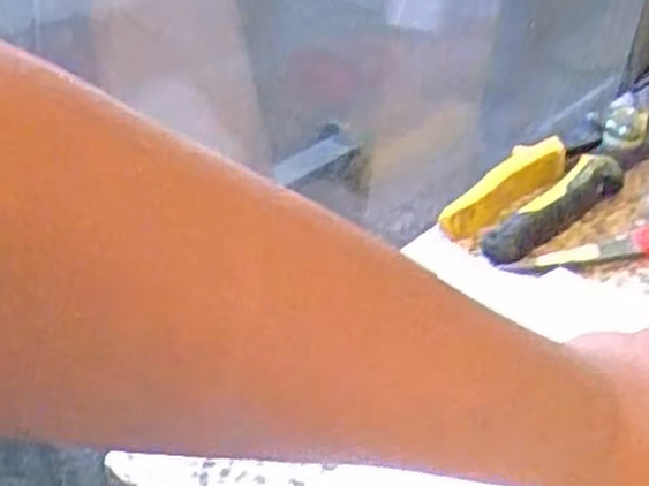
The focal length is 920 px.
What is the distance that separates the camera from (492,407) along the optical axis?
28.0cm

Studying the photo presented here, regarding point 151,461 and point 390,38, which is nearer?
point 151,461

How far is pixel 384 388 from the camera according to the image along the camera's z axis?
27.1cm

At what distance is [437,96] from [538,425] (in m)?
0.566

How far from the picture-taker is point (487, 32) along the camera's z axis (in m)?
0.728

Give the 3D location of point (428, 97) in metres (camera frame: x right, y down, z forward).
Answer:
(0.093, -0.130, 0.821)

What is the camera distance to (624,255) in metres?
0.495

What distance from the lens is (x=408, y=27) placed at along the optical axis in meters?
0.738

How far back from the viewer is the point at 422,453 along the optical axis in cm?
27.8

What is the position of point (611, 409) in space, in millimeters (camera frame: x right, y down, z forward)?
(92, 54, 293)

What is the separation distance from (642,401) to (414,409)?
8.1 centimetres

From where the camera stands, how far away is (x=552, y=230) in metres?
0.513

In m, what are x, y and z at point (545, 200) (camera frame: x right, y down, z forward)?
(0.124, -0.024, 0.512)

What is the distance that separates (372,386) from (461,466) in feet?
0.136

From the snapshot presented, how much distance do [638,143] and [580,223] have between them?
77mm

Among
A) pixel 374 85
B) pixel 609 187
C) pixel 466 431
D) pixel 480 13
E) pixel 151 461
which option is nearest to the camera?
pixel 466 431

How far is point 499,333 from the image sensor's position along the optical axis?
0.284 meters

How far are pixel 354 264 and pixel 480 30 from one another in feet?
1.706

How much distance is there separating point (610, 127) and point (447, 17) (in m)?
0.214

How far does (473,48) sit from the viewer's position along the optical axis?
0.758 metres

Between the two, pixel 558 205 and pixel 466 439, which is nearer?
pixel 466 439

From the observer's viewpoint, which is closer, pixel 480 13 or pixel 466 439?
pixel 466 439

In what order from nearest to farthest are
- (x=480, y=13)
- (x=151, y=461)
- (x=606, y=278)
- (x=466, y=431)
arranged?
(x=466, y=431) → (x=151, y=461) → (x=606, y=278) → (x=480, y=13)
